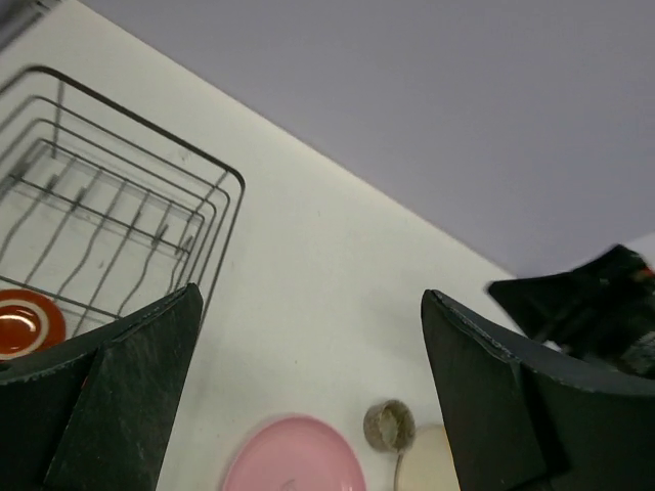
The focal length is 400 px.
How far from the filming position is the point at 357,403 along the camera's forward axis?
59.1 centimetres

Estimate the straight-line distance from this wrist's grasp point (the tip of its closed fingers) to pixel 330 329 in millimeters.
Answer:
484

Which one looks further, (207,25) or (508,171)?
(508,171)

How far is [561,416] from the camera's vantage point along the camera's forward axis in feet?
0.201

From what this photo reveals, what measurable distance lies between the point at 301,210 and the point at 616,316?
1.617 ft

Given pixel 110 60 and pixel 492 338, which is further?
pixel 110 60

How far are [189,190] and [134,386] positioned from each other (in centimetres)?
51.8

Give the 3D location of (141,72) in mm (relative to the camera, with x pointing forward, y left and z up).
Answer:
(621, 288, 276)

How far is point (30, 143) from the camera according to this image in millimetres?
476

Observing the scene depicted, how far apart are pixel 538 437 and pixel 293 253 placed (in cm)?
58.3

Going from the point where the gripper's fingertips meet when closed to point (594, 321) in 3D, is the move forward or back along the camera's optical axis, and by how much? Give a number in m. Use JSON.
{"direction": "forward", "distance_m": 0.147}

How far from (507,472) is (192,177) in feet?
1.914

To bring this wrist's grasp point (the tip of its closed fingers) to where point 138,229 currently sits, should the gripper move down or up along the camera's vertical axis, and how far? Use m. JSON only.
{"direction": "up", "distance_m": 0.041}

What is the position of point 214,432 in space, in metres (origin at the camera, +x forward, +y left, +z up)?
(0.460, 0.129, -0.213)

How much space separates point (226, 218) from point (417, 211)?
1.504 feet

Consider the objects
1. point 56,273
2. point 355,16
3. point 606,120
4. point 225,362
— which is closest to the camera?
point 56,273

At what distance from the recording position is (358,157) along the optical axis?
0.789 metres

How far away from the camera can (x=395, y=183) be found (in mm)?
833

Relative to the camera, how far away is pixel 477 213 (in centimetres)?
87.2

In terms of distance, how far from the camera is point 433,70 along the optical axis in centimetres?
62.1

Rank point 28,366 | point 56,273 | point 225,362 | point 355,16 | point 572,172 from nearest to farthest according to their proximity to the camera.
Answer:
point 28,366 → point 56,273 → point 225,362 → point 355,16 → point 572,172

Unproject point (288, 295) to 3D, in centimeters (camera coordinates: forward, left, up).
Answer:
(60.4, 5.7, -7.1)

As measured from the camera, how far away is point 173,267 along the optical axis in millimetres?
517

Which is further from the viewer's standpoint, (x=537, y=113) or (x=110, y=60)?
(x=537, y=113)

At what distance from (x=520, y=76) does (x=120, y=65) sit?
611mm

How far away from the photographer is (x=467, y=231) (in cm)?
92.8

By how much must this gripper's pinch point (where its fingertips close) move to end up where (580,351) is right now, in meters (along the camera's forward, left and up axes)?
(0.153, -0.200, -0.061)
